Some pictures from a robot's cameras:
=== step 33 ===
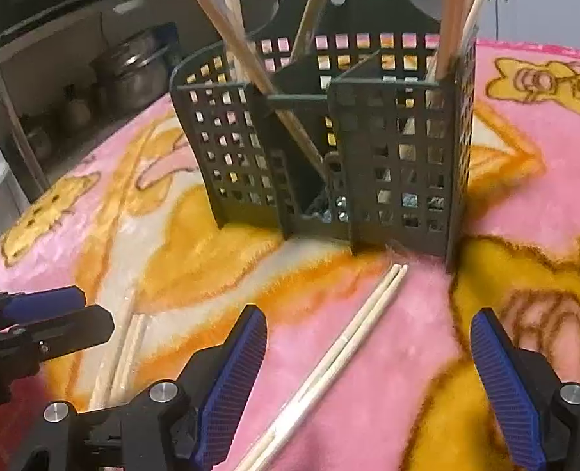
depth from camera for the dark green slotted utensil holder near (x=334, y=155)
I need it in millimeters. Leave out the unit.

205

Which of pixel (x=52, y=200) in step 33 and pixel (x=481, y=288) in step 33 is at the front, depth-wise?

pixel (x=481, y=288) in step 33

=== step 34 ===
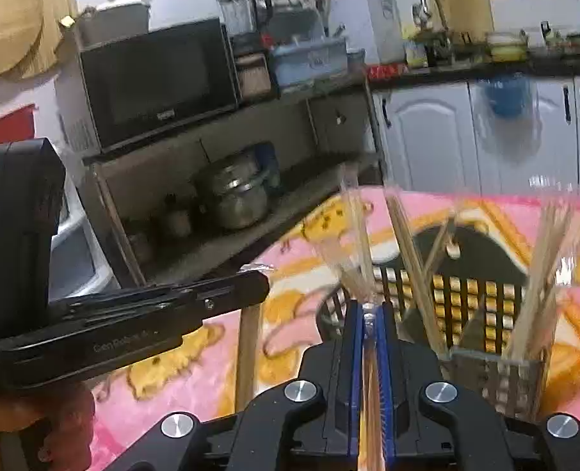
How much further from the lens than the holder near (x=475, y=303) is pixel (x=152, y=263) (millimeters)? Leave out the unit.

887

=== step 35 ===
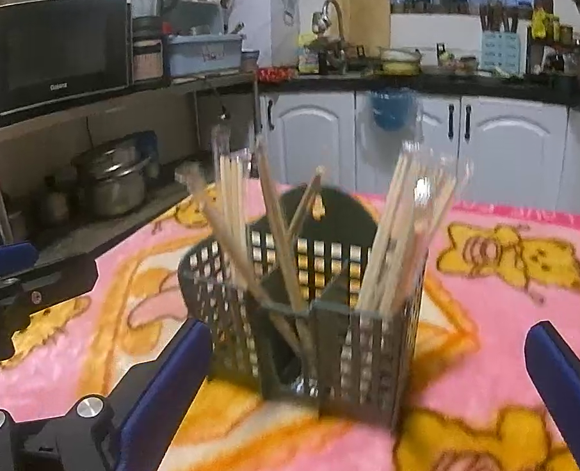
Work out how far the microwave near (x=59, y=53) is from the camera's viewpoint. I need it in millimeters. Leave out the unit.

770

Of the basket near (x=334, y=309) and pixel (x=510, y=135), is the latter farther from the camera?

yes

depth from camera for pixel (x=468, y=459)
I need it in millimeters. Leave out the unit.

226

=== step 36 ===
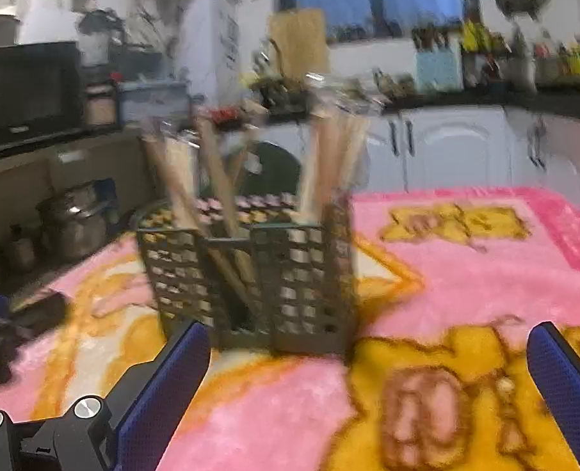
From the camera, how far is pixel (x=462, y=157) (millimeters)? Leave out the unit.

1374

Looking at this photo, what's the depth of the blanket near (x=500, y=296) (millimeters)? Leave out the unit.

317

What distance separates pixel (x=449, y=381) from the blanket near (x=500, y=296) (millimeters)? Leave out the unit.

125

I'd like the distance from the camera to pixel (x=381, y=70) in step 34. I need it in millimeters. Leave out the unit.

1493

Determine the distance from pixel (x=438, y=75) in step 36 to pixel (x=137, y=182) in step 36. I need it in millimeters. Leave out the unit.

1560

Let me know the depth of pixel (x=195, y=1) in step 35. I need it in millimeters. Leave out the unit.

1382

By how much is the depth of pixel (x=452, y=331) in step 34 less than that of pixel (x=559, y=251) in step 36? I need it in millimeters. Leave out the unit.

64

